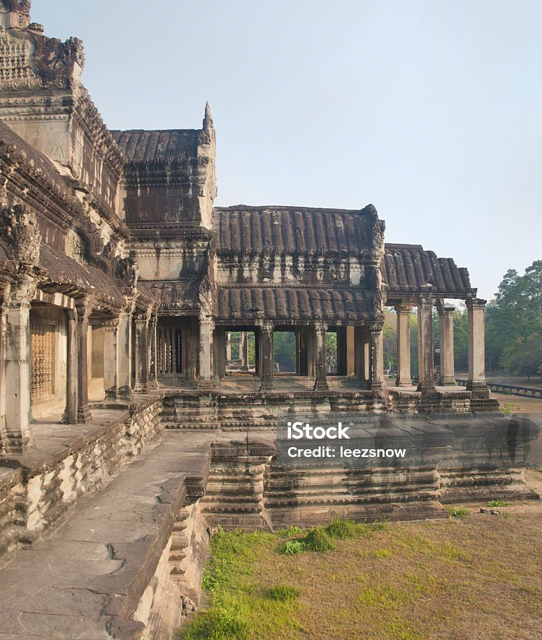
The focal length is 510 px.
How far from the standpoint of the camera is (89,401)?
1012cm

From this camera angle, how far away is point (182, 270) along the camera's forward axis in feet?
47.0

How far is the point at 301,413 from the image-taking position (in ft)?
44.2

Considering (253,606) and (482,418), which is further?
(482,418)

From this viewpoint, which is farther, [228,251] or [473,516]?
[228,251]

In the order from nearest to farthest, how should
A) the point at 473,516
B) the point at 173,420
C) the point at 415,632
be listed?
the point at 415,632 → the point at 473,516 → the point at 173,420

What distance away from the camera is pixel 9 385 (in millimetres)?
5203

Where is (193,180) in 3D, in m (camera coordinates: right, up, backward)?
(-2.21, 3.96, -14.38)

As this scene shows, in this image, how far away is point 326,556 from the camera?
318 inches

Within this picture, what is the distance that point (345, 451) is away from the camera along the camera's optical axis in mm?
10455

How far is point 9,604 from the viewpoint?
12.2 feet

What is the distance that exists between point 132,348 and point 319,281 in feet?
18.9

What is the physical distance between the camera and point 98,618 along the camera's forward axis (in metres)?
3.67

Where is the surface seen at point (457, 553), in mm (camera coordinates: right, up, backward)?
(2974, -3742, -8182)

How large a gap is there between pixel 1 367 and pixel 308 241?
11147mm

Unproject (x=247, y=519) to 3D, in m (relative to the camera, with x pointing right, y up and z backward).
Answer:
(-0.44, -3.64, -9.26)

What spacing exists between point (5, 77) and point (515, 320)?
1781 inches

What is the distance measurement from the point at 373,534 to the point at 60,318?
696cm

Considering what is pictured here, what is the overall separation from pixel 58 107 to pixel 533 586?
446 inches

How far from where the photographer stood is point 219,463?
973 cm

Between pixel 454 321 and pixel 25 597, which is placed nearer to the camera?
pixel 25 597

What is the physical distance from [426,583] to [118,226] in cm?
1024

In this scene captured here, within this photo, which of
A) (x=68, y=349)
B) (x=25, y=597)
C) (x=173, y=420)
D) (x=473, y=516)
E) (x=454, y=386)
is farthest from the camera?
(x=454, y=386)
